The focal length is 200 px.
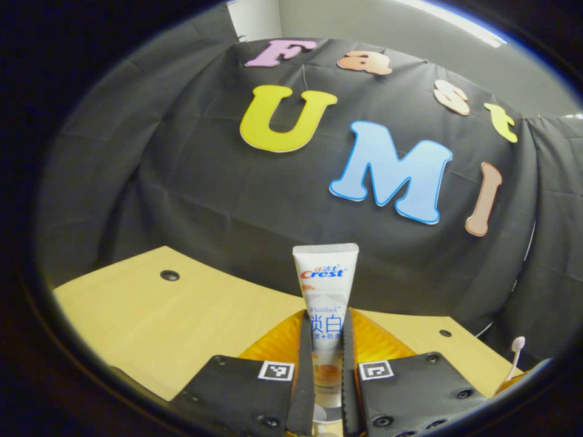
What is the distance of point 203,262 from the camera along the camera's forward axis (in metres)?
0.675

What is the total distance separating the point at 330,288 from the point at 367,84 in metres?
0.785

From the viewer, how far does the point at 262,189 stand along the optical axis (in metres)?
0.630

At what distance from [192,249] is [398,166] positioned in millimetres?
811

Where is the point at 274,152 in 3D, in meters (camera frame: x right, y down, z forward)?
(-0.062, -0.246, 0.605)

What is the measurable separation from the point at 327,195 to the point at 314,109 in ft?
1.137

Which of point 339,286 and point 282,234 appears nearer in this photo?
point 339,286

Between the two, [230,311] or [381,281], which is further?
[381,281]

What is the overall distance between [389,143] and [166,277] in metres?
0.840

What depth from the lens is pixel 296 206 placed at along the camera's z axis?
61.6cm

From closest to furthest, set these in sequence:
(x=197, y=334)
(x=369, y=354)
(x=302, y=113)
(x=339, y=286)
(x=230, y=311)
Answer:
(x=369, y=354)
(x=339, y=286)
(x=197, y=334)
(x=230, y=311)
(x=302, y=113)

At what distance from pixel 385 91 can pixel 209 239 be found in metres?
0.896

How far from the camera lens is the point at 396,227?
1.870 ft

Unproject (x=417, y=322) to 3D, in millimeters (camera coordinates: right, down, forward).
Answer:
(456, 454, 520)

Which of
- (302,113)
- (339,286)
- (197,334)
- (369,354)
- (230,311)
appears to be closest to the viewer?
(369,354)

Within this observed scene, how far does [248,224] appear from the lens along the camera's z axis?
64.4cm

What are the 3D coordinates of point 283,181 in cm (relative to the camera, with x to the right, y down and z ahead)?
(-2.9, -13.4, 61.9)

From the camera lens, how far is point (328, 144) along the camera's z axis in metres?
0.586

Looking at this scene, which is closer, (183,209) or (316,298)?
(316,298)

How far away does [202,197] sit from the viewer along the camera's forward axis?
0.659 metres

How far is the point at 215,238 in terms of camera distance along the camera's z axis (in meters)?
0.665

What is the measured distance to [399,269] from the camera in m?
0.569

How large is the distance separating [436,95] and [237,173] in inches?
34.22
